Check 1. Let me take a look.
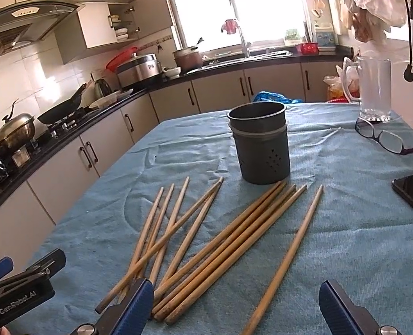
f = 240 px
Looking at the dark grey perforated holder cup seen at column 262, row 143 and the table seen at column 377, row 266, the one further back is the dark grey perforated holder cup.
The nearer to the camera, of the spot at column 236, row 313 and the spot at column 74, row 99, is the spot at column 236, row 313.
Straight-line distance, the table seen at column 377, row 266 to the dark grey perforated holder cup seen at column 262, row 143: 19.9cm.
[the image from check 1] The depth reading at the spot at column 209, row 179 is 38.3cm.
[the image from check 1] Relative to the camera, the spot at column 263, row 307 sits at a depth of 16.6cm.
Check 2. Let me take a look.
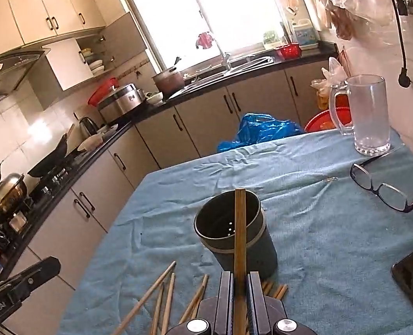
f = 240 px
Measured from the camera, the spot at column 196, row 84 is 174.8cm away.
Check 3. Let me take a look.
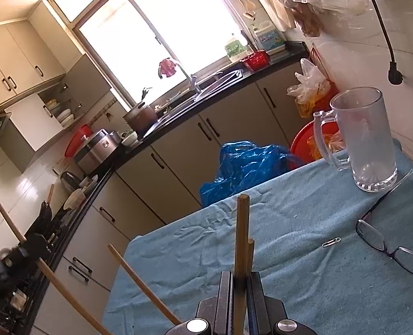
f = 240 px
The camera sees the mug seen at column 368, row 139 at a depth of 28.0cm.
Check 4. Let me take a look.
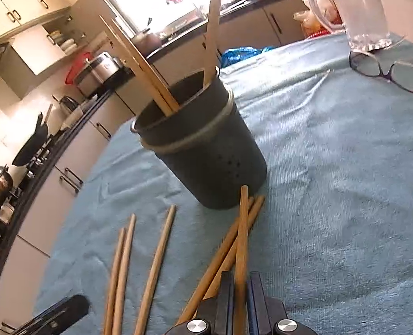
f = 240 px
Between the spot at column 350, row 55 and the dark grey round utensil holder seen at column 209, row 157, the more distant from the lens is the spot at column 350, row 55.
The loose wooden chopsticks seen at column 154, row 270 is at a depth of 19.7cm.
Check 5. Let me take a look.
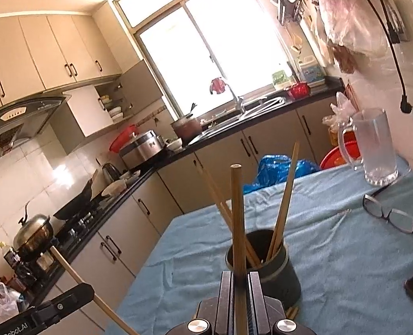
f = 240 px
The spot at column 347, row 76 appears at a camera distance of 104.8cm.
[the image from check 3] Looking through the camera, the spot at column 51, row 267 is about 88.9cm away.
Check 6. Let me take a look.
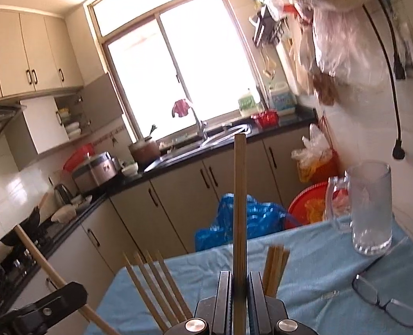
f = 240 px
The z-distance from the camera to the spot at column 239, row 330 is 9.5cm.
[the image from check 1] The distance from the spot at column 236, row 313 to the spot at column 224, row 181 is 22.0cm.
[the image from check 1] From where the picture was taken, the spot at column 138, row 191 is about 41.1cm away.
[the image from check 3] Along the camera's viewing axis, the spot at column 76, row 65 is 175.0cm out.
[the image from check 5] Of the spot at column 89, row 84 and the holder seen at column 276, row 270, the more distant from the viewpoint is the spot at column 89, row 84.
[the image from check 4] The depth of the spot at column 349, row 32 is 30.8cm.
